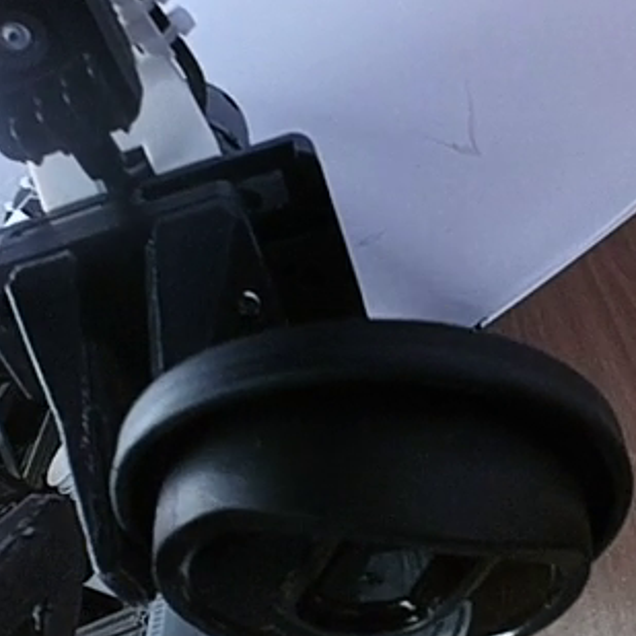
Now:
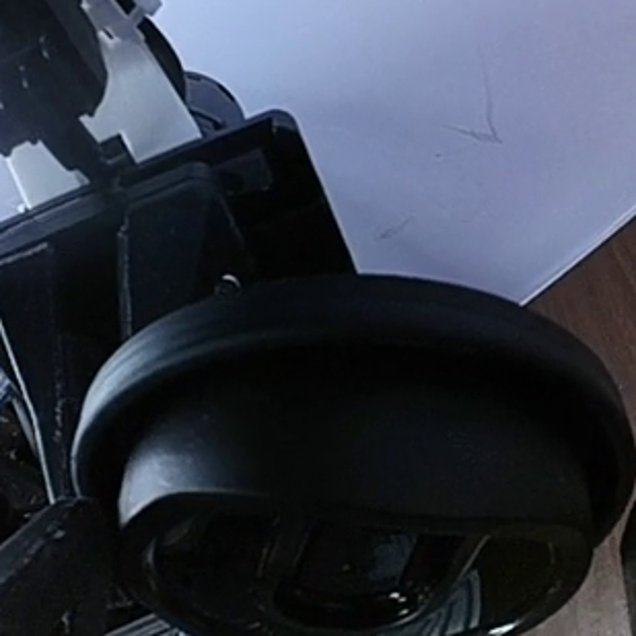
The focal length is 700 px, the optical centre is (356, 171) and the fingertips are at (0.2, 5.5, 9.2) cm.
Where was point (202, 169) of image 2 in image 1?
[226, 188]
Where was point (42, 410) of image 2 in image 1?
[67, 417]
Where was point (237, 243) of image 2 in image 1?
[258, 261]
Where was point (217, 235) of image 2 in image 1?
[241, 254]
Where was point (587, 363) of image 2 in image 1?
[593, 400]
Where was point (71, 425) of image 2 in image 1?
[100, 434]
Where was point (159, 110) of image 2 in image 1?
[182, 124]
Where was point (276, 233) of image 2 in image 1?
[291, 252]
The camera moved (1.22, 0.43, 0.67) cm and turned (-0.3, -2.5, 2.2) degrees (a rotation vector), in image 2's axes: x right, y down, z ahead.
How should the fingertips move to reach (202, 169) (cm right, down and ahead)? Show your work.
In image 1: (226, 188)
Lens distortion: small
Corrected for the turn = (226, 188) rotated by (0.3, 2.5, -2.2) degrees = (258, 189)
Parallax in x = 258 − 202 = 56 px
Pixels from centre = 258 − 356 = -98 px
Depth = (focal length × move right − pixels from centre × move ahead) ÷ parallax = (700 × 1.22 − (-98) × 0.67) ÷ 56 = (854 − (-65.66)) ÷ 56 = 919.66 ÷ 56 = 16.4 cm
Right of the camera = (x − centre x) × depth ÷ focal length = (202 − 356) × 16.4 ÷ 700 = -3.6 cm
Down from the camera = (y − centre y) × depth ÷ focal length = (169 − 171) × 16.4 ÷ 700 = 0.0 cm
From the fingertips = (right, down, depth) − fingertips = (-3.6, 0.0, 16.4) − (0.2, 5.5, 9.2) = (-3.8, -5.5, 7.2) cm
Between the fingers? no
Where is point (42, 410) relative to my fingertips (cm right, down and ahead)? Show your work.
In image 1: (67, 417)
Lens distortion: too large to triangulate
Depth by eye ≈ 11.9 cm
Right of the camera ≈ -6.0 cm
Down from the camera ≈ 4.6 cm
From the fingertips = (right, down, depth) − fingertips = (-6.0, 4.6, 11.9) − (0.2, 5.5, 9.2) = (-6.2, -0.9, 2.7) cm
Between the fingers? no
